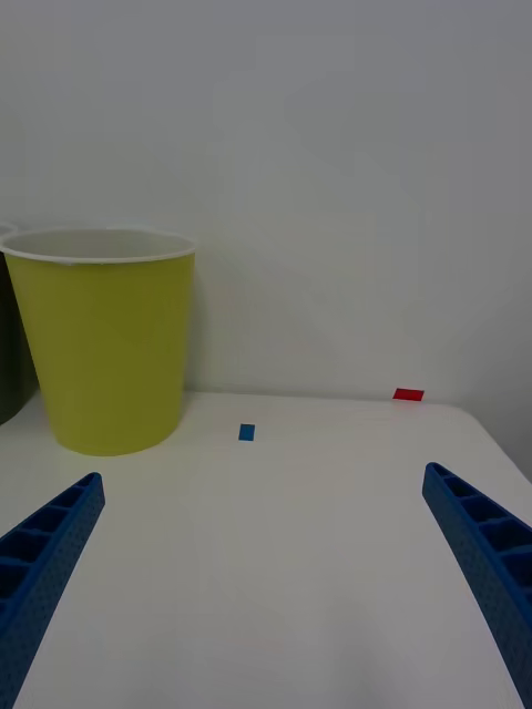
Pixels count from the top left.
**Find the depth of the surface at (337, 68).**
around 46.2 cm

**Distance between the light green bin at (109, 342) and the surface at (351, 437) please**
around 30.5 cm

